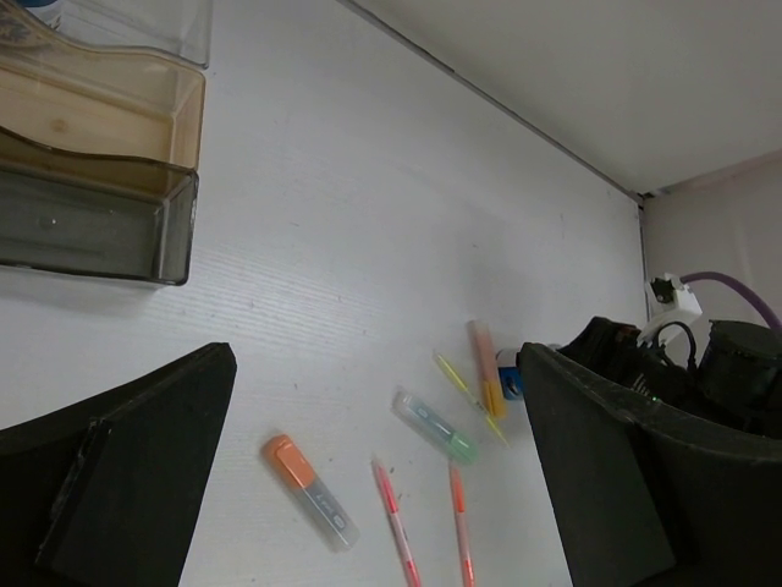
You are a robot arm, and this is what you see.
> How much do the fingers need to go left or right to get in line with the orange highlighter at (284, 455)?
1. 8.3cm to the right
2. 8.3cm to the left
2
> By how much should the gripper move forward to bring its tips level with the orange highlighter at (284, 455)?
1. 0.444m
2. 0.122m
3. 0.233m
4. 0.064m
4
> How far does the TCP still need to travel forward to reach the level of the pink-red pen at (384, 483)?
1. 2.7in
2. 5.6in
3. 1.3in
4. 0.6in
1
